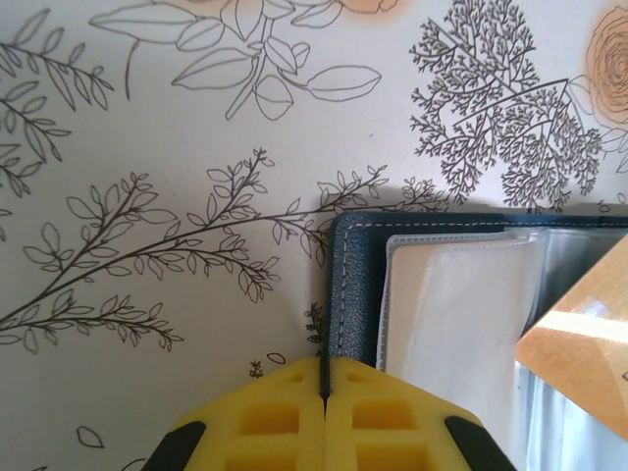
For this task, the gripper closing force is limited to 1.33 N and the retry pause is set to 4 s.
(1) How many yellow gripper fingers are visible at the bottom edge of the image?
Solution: Two
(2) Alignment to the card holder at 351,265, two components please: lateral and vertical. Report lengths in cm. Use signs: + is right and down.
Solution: [1, -2]
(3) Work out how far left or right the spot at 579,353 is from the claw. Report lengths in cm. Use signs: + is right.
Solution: 8
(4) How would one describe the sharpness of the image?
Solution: Slightly soft and grainy
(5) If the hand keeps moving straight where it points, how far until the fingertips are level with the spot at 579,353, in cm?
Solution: 2
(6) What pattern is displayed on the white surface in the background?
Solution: The white surface bears line drawings of leafy branches and flowers.
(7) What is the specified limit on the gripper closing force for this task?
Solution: 1.33 N
